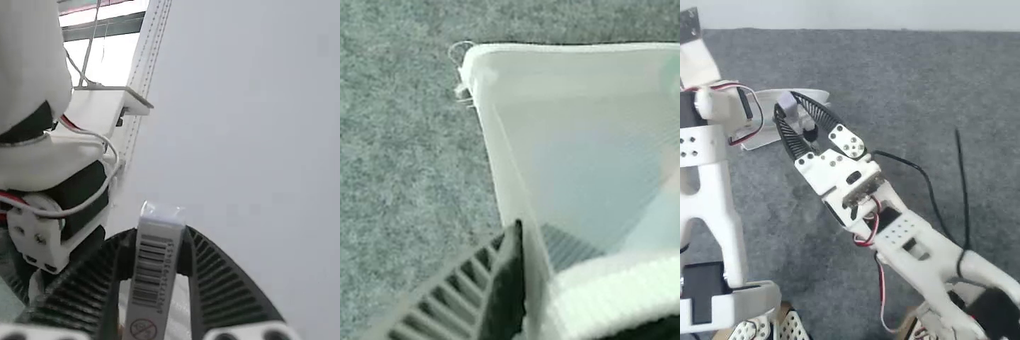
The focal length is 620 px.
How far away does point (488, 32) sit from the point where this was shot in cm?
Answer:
27.1 cm
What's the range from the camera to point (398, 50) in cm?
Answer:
27.2 cm
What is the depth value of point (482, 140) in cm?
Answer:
27.2 cm
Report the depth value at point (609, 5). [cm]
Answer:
27.0 cm
